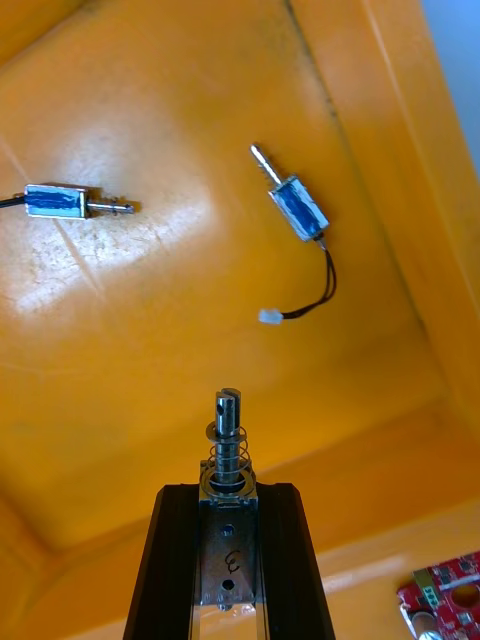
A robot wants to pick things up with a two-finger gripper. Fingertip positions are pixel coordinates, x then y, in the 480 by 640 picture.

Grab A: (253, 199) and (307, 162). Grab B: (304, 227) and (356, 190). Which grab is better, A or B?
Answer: A

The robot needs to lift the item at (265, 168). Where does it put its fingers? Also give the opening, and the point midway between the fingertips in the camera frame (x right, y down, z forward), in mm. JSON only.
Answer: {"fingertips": [[262, 213], [313, 173]], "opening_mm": 31, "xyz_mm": [28, -58, 196]}

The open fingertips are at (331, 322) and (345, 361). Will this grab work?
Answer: No

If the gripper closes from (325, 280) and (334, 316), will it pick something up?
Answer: No

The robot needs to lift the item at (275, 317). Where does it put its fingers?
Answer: [[288, 288], [300, 331]]

